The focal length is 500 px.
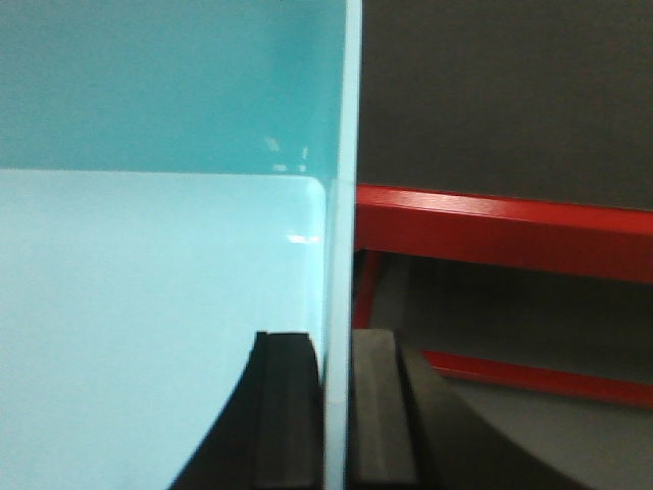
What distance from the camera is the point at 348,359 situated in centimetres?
9.3

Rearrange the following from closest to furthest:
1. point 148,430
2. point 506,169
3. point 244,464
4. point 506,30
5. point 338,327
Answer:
point 244,464 → point 338,327 → point 148,430 → point 506,169 → point 506,30

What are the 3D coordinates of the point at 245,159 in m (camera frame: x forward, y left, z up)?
(0.225, 0.036, 0.031)

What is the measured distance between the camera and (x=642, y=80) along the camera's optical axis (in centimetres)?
60.8

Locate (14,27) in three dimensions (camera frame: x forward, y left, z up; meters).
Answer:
(0.187, 0.115, 0.075)

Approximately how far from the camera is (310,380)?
0.292 feet

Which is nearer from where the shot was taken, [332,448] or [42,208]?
[332,448]

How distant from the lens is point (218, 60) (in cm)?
19.2

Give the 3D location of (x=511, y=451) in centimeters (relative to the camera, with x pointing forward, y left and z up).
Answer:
(6.9, -2.5, -3.0)

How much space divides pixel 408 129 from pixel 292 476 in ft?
1.47

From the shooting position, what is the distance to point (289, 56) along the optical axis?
18.8cm

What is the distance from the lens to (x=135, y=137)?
0.22 metres

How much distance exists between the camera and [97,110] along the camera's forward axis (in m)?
0.21

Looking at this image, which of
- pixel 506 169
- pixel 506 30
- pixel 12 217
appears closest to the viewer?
pixel 12 217

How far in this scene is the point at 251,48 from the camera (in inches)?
7.38

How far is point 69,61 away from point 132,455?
147 millimetres

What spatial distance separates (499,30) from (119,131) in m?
0.55

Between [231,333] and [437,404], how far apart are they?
125 mm

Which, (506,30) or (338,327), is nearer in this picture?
(338,327)

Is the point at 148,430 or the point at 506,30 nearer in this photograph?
the point at 148,430

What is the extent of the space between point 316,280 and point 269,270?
20mm

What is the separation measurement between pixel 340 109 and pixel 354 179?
0.03 meters

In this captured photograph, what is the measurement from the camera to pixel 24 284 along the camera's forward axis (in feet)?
0.67
